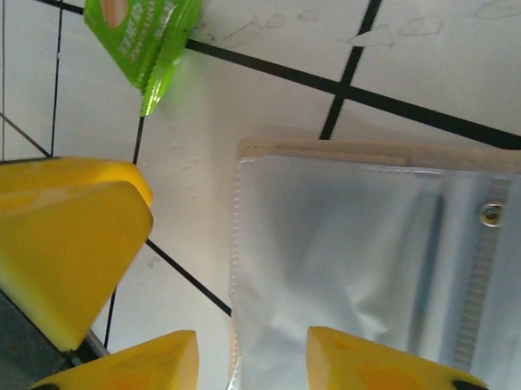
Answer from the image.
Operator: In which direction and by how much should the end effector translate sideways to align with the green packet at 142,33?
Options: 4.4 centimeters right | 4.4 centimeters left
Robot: 4.4 centimeters left
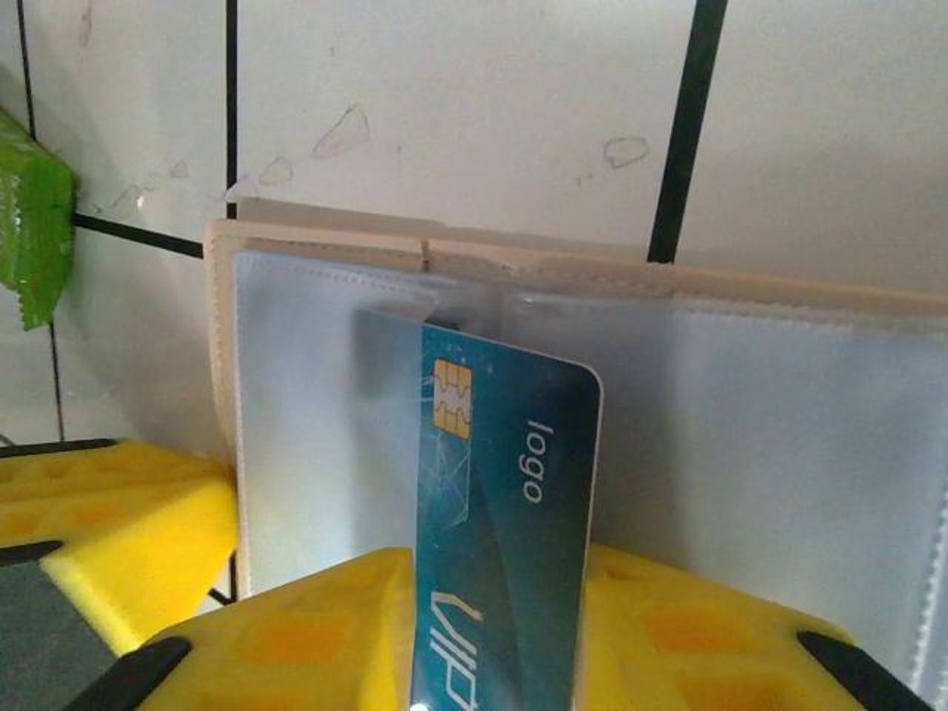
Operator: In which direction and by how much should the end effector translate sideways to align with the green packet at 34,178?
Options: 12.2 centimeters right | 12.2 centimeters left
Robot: 12.2 centimeters left
